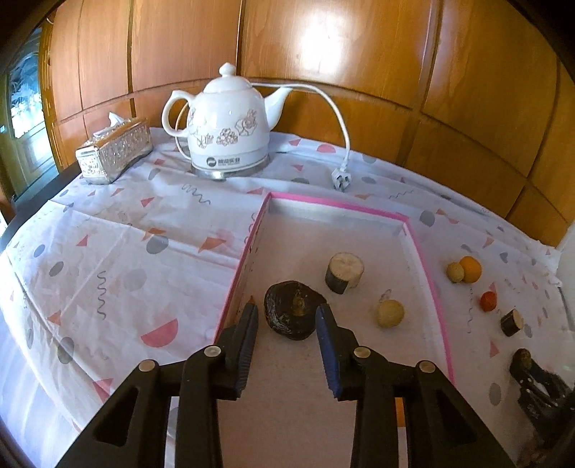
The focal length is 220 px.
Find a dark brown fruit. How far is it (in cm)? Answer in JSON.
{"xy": [293, 315], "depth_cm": 15.6}
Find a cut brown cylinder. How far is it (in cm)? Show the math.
Location: (344, 272)
Edges: (335, 292), (352, 253)
Size in pixels = √((352 - 335)² + (292 - 253)²) = 43 px
Actual size ≈ 4.0 cm
Distance = focal length × actual size / size in pixels = 220 × 4.0 / 43 = 20.5 cm
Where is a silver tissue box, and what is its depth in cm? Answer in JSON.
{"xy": [113, 151], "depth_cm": 31.5}
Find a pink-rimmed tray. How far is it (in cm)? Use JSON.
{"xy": [427, 277], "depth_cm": 19.3}
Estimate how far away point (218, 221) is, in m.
0.26
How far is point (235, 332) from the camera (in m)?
0.09
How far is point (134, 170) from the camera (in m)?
0.37
